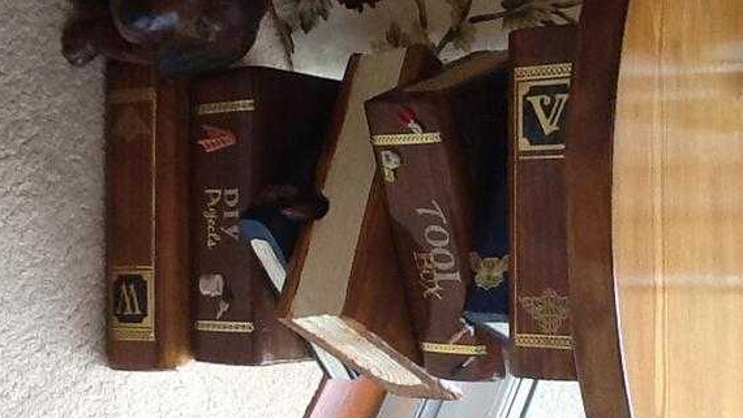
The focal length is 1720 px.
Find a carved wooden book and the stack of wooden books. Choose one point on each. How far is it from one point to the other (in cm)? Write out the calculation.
Carved wooden book: at (539, 202), depth: about 125.7 cm
Stack of wooden books: at (346, 218), depth: about 134.6 cm
Offset in the image plane: about 14.6 cm
Depth offset = 134.6 - 125.7 = 8.9 cm
Distance = sqrt(offset in the image plane^2 + depth offset^2) = sqrt(14.6^2 + 8.9^2) = 17.1 cm
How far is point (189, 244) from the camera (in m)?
1.477
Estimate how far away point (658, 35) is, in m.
1.116
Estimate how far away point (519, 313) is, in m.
1.266
